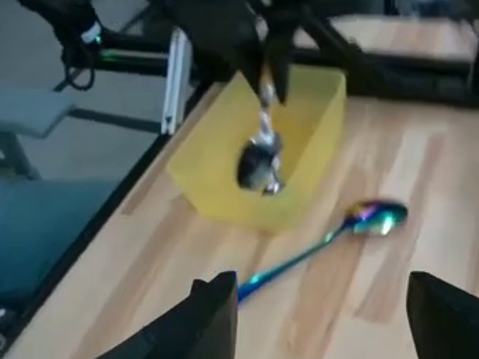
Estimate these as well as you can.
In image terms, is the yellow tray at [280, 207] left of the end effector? Yes
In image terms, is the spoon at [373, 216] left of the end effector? No
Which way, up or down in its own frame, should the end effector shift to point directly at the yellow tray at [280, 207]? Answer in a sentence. The gripper should go down.
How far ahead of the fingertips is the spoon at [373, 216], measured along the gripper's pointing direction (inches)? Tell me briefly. Approximately 11.7 inches.
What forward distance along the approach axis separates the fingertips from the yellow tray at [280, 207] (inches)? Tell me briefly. Roughly 11.5 inches ahead of the tips.
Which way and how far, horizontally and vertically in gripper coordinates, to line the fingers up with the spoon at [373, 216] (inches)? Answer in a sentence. Move the gripper 2.6 inches right and 3.6 inches down.
